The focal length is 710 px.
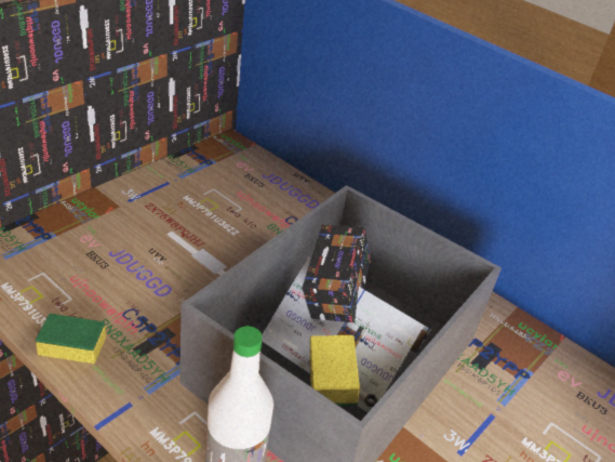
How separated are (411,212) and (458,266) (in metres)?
0.272

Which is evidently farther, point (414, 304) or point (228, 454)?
point (414, 304)

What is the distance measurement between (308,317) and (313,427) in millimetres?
211

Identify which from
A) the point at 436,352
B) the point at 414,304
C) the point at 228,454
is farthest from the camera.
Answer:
the point at 414,304

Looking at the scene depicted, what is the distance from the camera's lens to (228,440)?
32.46 inches

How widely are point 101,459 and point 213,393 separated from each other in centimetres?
128.6

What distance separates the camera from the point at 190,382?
1.056 meters

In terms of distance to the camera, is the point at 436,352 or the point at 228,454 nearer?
the point at 228,454

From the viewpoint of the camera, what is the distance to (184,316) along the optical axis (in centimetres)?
98.2

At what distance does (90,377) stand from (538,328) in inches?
30.12

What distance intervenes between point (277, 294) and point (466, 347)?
33.3cm

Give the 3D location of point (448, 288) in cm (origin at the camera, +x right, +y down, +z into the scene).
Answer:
(23.6, 9.6, 119.3)

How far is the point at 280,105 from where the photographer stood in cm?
153.8

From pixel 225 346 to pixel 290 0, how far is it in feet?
2.474

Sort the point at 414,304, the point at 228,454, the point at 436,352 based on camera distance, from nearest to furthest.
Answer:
1. the point at 228,454
2. the point at 436,352
3. the point at 414,304

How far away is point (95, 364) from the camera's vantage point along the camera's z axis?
1.087m

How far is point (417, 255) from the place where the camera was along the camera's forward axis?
3.940ft

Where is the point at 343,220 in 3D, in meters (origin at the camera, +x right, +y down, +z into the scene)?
(0.064, -0.019, 1.270)

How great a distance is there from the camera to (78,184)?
1384 millimetres

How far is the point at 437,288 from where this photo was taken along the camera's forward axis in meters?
1.207

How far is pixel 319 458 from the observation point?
93.7cm

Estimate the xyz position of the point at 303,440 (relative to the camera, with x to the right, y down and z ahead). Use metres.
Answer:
(-0.006, 0.277, 0.942)
